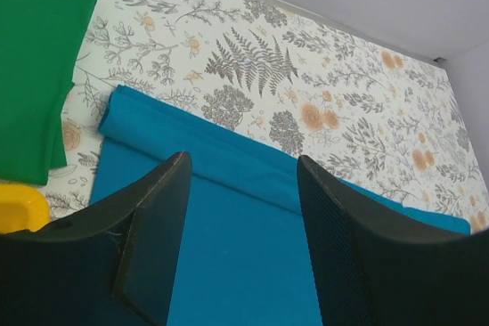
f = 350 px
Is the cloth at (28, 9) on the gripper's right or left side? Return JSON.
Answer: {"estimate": "left"}
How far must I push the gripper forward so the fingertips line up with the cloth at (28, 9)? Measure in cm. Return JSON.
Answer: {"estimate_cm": 18.0}
